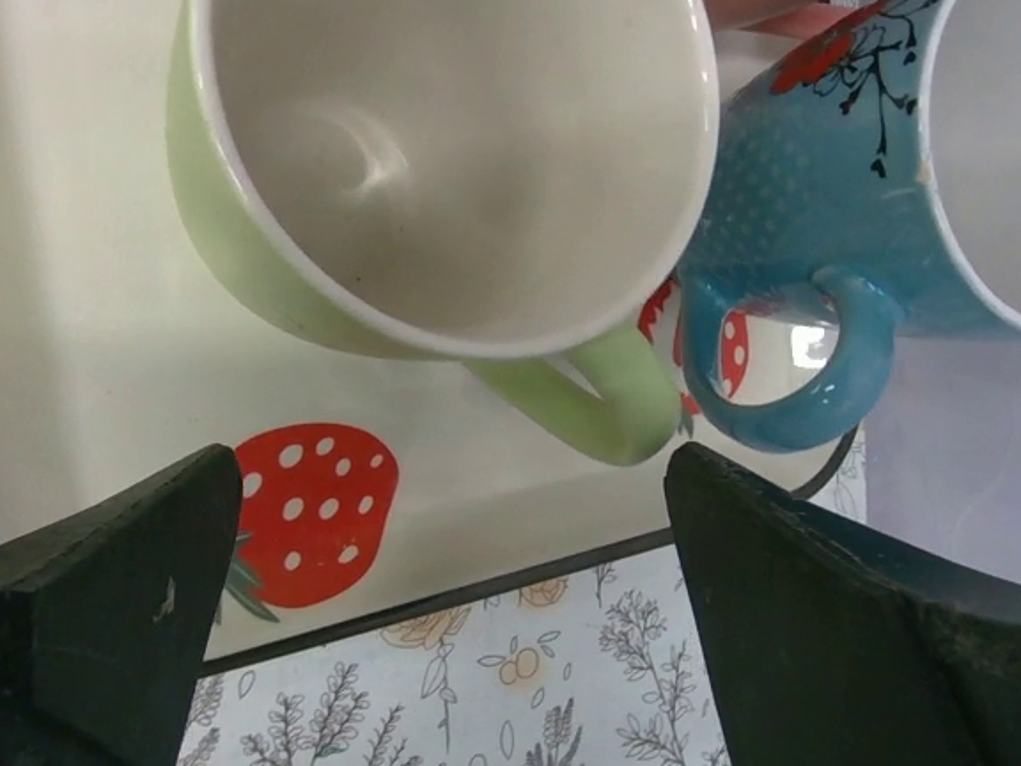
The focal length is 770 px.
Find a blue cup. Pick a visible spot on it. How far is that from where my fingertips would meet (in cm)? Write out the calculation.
Where the fingertips would meet: pixel (451, 461), depth ≈ 14.9 cm
Blue cup: pixel (936, 206), depth ≈ 14.1 cm
Ahead = object depth − fingertip depth = 14.1 − 14.9 = -0.8 cm
Right of the fingertips ≈ 9.0 cm
Down from the fingertips ≈ -4.8 cm
Straight-line distance = √(ahead² + right² + down²) = √((-0.8)² + 9.0² + (-4.8)²) = 10.2 cm
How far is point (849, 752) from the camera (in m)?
0.081
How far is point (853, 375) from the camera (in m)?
0.154
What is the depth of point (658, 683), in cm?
24.9
